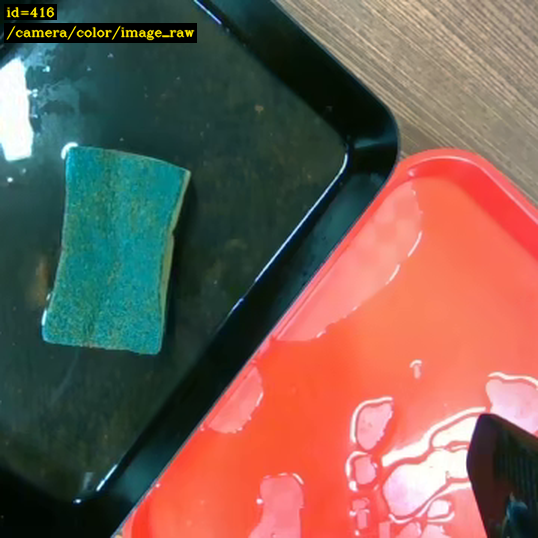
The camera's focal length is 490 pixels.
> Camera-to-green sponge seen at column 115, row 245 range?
I'd say 22.3cm.
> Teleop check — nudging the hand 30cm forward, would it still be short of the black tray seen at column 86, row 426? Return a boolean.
false
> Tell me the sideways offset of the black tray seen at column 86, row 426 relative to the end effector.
7.6cm to the left, approximately.
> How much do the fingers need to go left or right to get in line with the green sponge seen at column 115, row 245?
5.1cm to the left or so.
